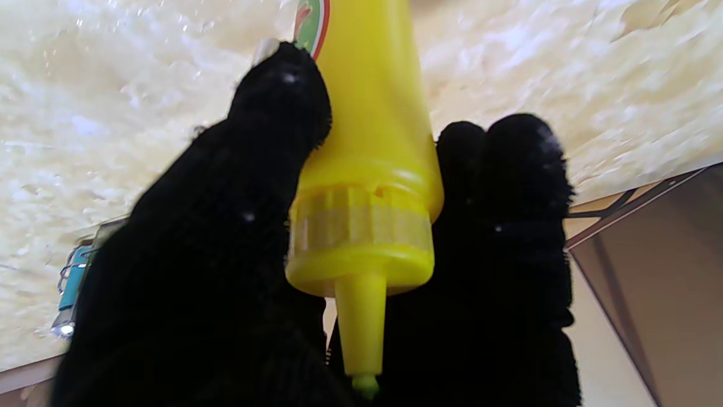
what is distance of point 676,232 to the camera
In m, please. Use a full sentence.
Point 676,232 is at a depth of 0.396 meters.
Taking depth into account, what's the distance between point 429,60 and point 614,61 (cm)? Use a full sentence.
A string stretched from point 429,60 to point 614,61 would measure 14.2 centimeters.
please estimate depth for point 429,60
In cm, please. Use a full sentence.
From where the picture was taken, point 429,60 is about 23.7 centimeters away.
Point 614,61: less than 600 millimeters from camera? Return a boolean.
true
